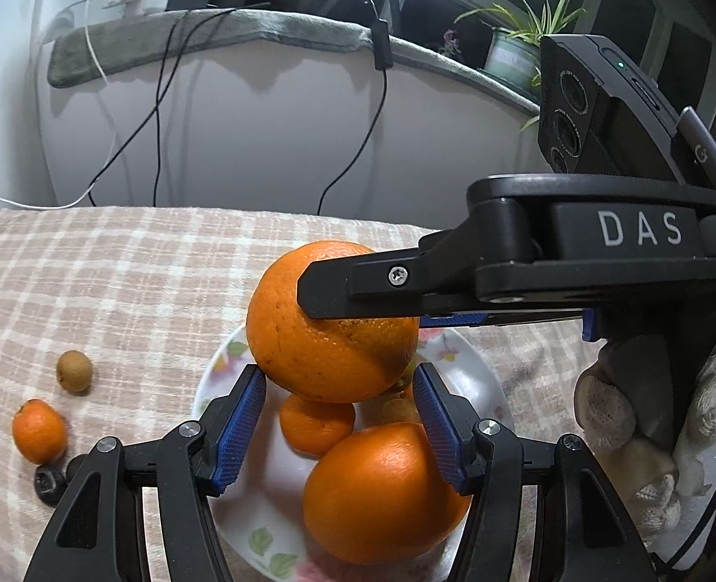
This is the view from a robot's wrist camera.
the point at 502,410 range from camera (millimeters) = 166
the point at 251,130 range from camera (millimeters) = 339
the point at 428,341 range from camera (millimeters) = 196
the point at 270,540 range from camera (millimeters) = 93
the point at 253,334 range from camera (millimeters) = 117
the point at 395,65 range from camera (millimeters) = 305
